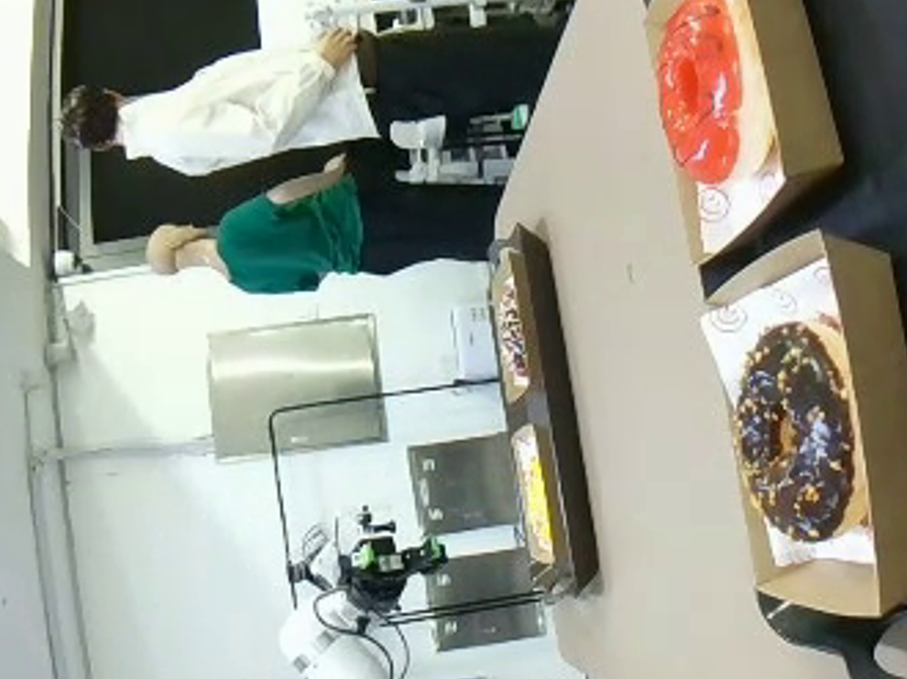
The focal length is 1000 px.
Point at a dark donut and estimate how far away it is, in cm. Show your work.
Position in the image: (798, 430)
Edge pixels: (795, 325), (795, 537)
Apparent size = 537 - 325 = 212 px
True size: about 8.8 cm
Depth = focal length * true size / apparent size = 1000 * 8.8 / 212 = 41.5 cm
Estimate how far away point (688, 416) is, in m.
0.634
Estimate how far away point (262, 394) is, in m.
4.294
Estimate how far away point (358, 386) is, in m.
4.365
